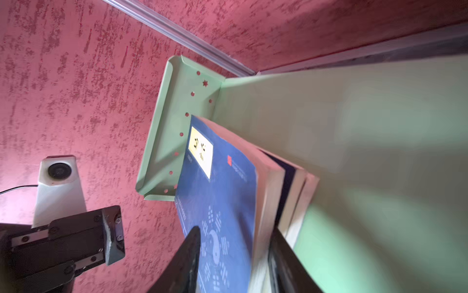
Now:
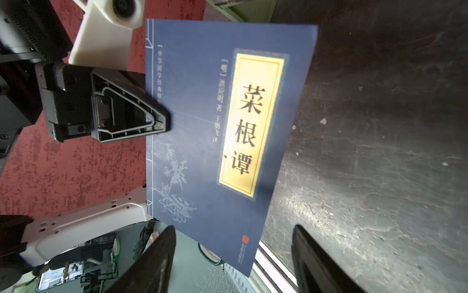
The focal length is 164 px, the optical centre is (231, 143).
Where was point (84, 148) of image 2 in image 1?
[133, 258]
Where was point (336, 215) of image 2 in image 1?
out of view
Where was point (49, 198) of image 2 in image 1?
out of view
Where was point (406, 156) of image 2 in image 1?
out of view
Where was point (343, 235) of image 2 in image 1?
out of view
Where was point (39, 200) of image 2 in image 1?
out of view
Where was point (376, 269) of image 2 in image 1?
out of view
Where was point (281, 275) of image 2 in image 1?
out of view
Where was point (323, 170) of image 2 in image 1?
out of view
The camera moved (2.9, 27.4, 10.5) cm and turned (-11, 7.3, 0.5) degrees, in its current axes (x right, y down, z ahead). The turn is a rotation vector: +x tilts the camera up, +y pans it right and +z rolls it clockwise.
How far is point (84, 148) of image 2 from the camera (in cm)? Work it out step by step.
Match in image 1: (133, 258)
Lens distortion: small, but non-square pixels can throw off triangulation
Estimated depth ≈ 53.3 cm
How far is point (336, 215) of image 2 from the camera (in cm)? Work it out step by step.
Match in image 1: out of view, so can't triangulate
Estimated depth ≈ 23.2 cm
